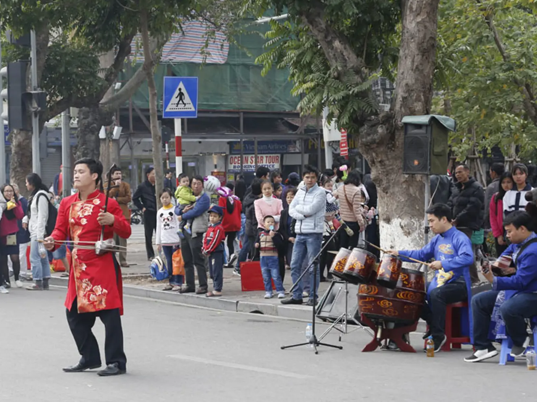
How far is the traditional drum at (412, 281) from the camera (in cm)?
1008.6
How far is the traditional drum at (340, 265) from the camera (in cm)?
1029.7
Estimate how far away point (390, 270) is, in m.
10.008
